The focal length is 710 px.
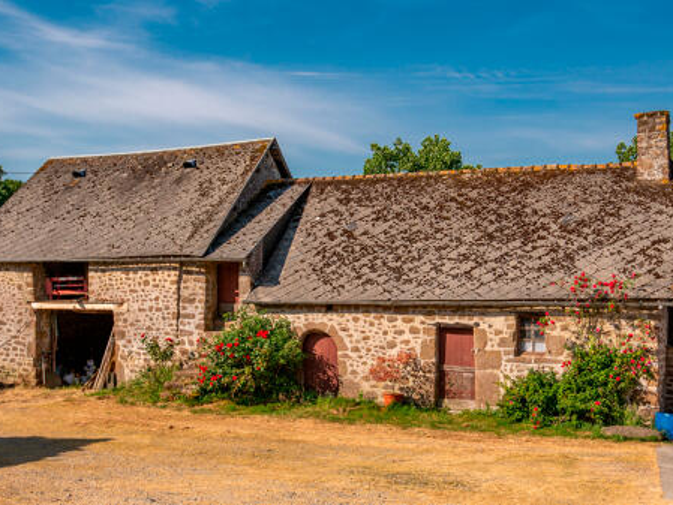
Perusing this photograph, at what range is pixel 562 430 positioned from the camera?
1312 centimetres

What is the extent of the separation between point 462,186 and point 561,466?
9.75m

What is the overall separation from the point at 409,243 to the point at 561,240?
3643mm

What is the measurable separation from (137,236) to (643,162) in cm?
1337

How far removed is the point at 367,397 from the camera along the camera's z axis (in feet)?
52.6

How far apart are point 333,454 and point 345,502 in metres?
3.04

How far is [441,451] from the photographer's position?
11.8 meters

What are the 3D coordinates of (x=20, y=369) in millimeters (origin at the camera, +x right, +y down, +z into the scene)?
(-8794, 3260, 20265)

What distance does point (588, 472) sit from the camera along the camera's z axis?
1015 cm

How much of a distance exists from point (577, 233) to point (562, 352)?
10.6ft

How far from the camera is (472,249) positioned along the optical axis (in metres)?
16.5

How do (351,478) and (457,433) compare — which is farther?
(457,433)

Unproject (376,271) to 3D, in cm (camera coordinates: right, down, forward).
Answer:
(96, 46, 1666)

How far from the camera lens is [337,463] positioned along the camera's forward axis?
10934mm

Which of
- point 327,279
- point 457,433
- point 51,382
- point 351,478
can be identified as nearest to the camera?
point 351,478

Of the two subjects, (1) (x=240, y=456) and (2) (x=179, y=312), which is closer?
(1) (x=240, y=456)

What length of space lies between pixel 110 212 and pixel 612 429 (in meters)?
15.1

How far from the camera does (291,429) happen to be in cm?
1400

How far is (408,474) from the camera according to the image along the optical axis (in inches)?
402

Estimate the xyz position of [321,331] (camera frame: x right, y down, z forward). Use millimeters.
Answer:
(-346, 1867, 16633)

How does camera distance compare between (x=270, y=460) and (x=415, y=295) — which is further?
(x=415, y=295)

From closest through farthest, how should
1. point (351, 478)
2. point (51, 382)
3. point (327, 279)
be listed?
point (351, 478) < point (327, 279) < point (51, 382)

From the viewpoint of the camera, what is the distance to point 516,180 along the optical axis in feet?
60.5
